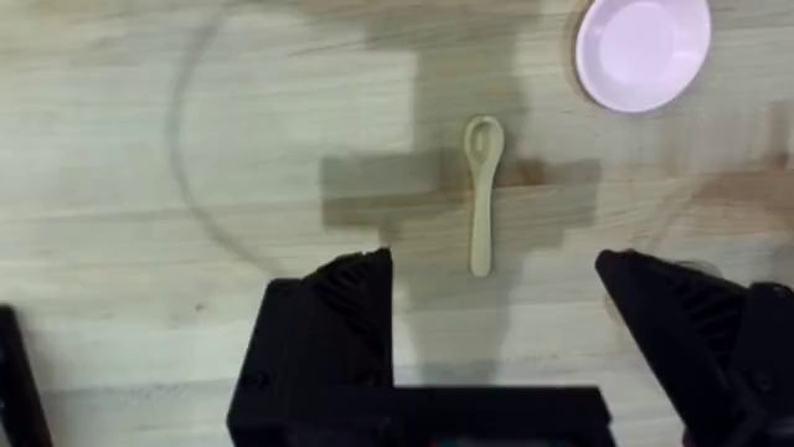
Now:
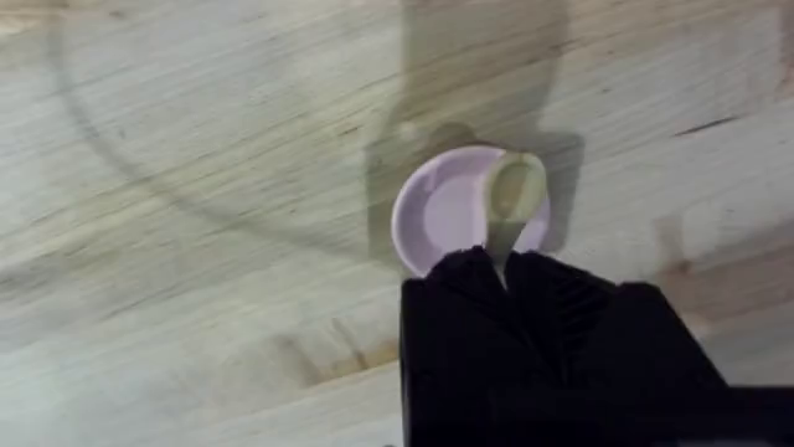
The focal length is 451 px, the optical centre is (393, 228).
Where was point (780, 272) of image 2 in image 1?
out of view
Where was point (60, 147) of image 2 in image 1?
out of view
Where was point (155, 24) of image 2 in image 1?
out of view
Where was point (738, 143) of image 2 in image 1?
out of view
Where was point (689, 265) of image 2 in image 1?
[789, 159]
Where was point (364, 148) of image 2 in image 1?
out of view
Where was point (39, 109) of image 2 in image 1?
out of view
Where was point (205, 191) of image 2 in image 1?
out of view
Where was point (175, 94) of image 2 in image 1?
out of view
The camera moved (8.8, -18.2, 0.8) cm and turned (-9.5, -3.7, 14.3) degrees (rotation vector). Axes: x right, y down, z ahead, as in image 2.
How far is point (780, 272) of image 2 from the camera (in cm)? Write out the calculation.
In image 1: out of view, so can't triangulate
Depth by eye ≈ 27.0 cm
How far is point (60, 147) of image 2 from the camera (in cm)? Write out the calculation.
In image 1: out of view, so can't triangulate
Depth by eye ≈ 20.3 cm
